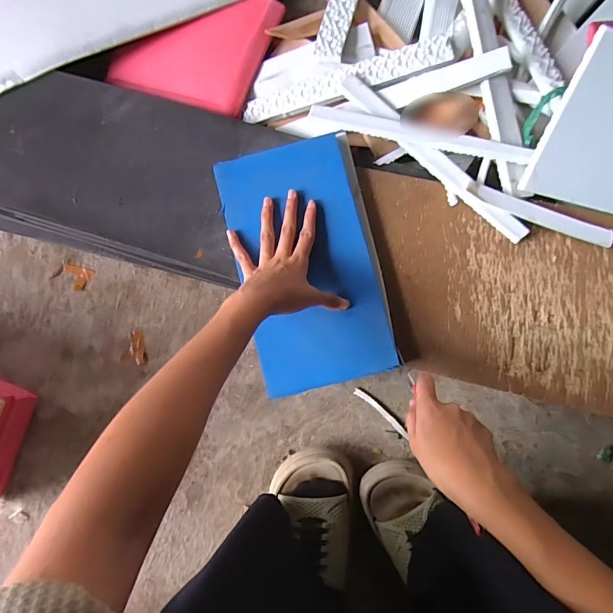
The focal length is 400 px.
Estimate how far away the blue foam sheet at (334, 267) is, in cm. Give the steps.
Edge pixels: (278, 147), (336, 383)
Physical size ≈ 28.3 cm
Apparent size = √((336 − 278)² + (383 − 147)²) = 243 px
Distance = focal length × physical size ÷ apparent size = 400 × 28.3 ÷ 243 = 46.6 cm
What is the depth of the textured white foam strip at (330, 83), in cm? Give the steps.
Edge pixels: (244, 115), (453, 47)
Physical size ≈ 27.6 cm
Apparent size = √((453 − 244)² + (115 − 47)²) = 220 px
Distance = focal length × physical size ÷ apparent size = 400 × 27.6 ÷ 220 = 50.2 cm
